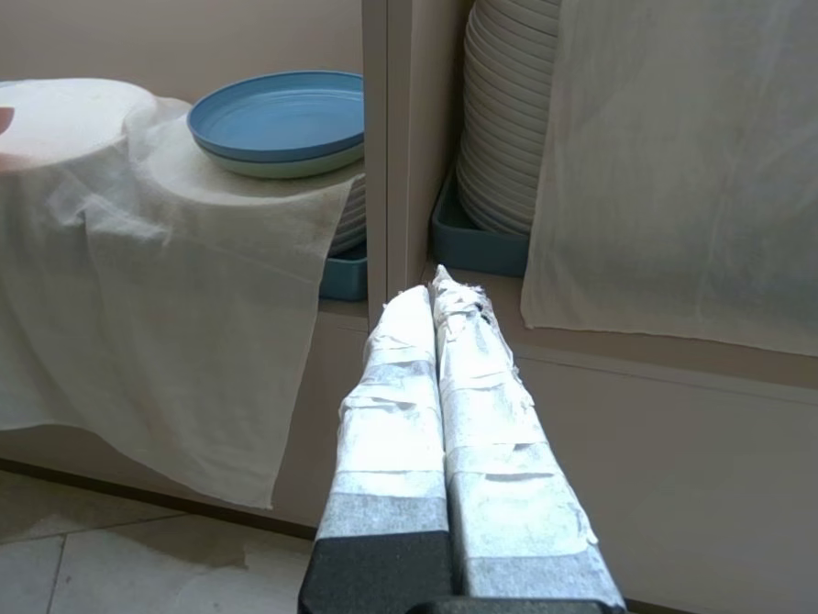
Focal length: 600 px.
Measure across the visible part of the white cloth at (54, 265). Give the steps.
Real span ≈ 38.8 cm
Opposite edges: (19, 426), (96, 81)
Span in pixels = sqrt((96 - 19)^2 + (426 - 81)^2) = 353 px
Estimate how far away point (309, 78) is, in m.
0.621
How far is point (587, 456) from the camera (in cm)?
52.3
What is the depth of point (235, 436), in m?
0.575
